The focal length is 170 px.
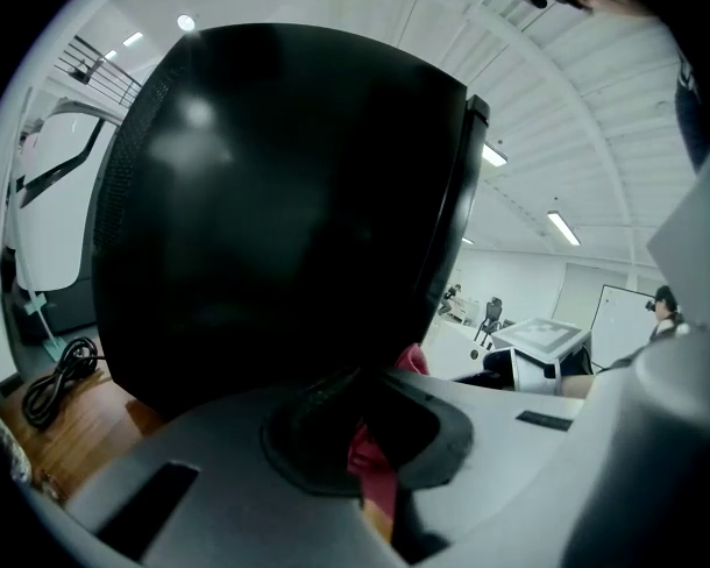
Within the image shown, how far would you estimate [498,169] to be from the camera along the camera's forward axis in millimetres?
1816

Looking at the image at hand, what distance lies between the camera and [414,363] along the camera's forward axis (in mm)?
129

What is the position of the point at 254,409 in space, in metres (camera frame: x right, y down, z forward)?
(-0.043, 0.054, 0.061)

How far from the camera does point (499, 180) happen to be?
6.701 feet

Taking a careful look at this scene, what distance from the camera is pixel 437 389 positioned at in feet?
0.239

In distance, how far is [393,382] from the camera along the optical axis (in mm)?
85

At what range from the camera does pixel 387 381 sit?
3.48 inches

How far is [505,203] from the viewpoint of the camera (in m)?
2.366

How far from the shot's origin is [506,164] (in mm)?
1636

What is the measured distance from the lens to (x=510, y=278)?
3.739 meters
